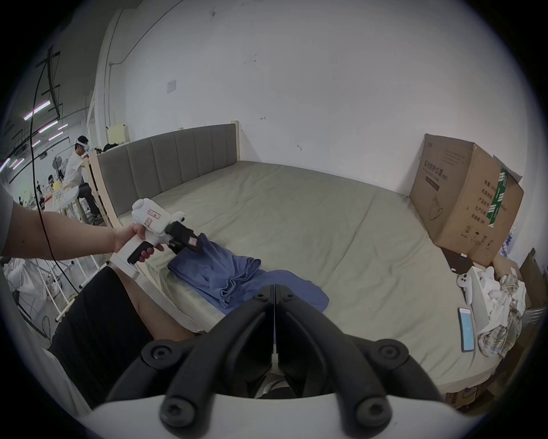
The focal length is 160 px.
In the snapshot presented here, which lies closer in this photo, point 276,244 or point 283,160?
point 276,244

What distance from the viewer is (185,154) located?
0.919 m

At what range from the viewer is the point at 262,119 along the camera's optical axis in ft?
3.899

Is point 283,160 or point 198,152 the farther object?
point 283,160

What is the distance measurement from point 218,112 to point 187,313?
164.3 centimetres

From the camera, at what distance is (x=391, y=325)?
0.262 m

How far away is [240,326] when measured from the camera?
0.206ft

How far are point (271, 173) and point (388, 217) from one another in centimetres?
79.1

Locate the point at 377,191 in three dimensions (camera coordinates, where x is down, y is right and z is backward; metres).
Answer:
(-0.191, 0.699, -0.938)

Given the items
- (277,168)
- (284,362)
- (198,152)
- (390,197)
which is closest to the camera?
(284,362)

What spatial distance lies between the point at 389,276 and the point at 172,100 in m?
2.566

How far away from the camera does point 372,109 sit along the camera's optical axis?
2.621ft

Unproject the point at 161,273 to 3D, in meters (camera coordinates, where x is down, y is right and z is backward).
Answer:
(0.154, -0.324, -0.382)

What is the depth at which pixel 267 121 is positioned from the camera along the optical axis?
117.9cm

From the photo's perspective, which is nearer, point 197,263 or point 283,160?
point 197,263

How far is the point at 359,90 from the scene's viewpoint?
2.511 feet

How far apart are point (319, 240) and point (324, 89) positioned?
3.510ft

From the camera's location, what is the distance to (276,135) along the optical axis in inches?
47.80

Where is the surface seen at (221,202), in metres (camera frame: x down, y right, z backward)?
(-0.081, -0.244, -0.730)

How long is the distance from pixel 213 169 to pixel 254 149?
1.388 feet

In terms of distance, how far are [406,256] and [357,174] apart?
803 millimetres

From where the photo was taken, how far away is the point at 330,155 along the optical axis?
110.9cm

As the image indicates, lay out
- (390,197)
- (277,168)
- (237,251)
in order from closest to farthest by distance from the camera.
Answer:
(237,251), (390,197), (277,168)
